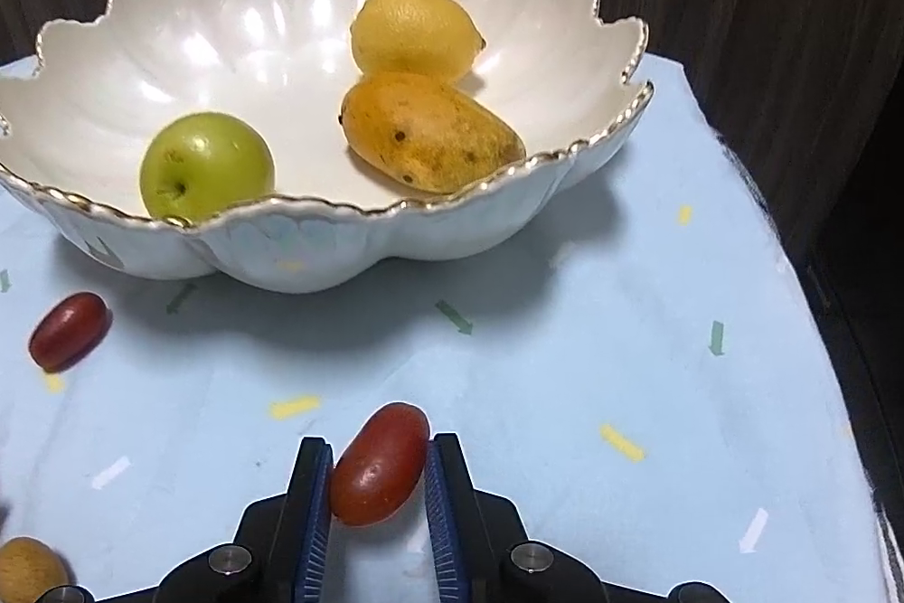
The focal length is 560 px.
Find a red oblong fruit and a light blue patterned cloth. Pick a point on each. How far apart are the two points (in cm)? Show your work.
Red oblong fruit: at (381, 477), depth ≈ 11.2 cm
Light blue patterned cloth: at (641, 335), depth ≈ 17.2 cm
Gap across the image ≈ 9.1 cm
Depth gap = 17.2 - 11.2 = 6.0 cm
Total distance = √(gap across the image² + depth gap²) = √(9.1² + 6.0²) = 10.9 cm
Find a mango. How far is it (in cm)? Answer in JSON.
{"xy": [430, 132], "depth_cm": 19.5}
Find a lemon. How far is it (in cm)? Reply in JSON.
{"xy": [415, 32], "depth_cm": 23.2}
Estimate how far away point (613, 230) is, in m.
0.204
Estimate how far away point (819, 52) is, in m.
0.419
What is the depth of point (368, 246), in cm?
14.3
